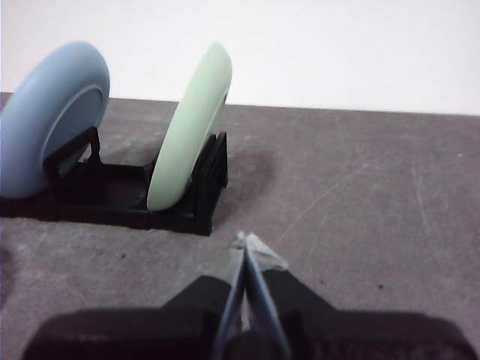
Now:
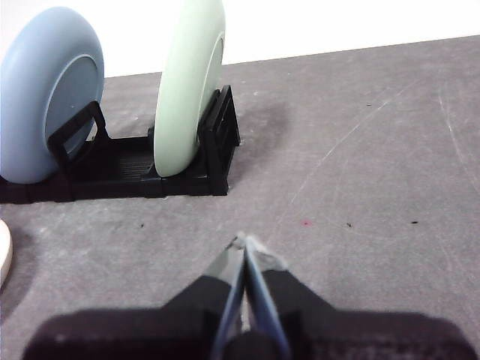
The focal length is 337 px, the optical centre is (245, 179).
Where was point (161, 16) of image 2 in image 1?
[167, 51]
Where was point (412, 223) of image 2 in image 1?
[378, 287]
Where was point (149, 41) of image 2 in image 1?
[151, 72]
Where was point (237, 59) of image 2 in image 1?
[233, 102]
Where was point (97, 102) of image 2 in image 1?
[96, 128]
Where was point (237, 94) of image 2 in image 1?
[229, 135]
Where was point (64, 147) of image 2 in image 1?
[57, 168]
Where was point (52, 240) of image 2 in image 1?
[30, 259]
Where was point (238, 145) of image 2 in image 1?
[225, 186]
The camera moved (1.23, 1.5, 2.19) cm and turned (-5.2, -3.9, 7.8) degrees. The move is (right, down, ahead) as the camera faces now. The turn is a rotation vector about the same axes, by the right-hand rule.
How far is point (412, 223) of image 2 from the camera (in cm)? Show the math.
In image 1: (378, 287)
Lens distortion: small
Corrected for the turn = (378, 287) rotated by (5.2, 3.9, -7.8) degrees = (414, 236)
Disparity in y = 236 - 223 = 13 px
Pixels from centre = 236 - 179 = 57 px
Depth = (focal length · move down - pixels from centre · move ahead) / disparity = (337 · 1.5 - 57 · 2.19) / 13 = (505.5 - 124.83) / 13 = 380.67 / 13 = 29.3 cm
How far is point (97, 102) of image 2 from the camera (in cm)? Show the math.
In image 1: (96, 128)
Lens distortion: small
Corrected for the turn = (96, 128) rotated by (5.2, 3.9, -7.8) degrees = (113, 117)
Disparity in x = 113 - 97 = 16 px
Pixels from centre = 113 - 245 = -132 px
Depth = (focal length · move right - pixels from centre · move ahead) / disparity = (337 · 1.23 - (-132) · 2.19) / 16 = (414.51 - (-289.08)) / 16 = 703.59 / 16 = 44.0 cm
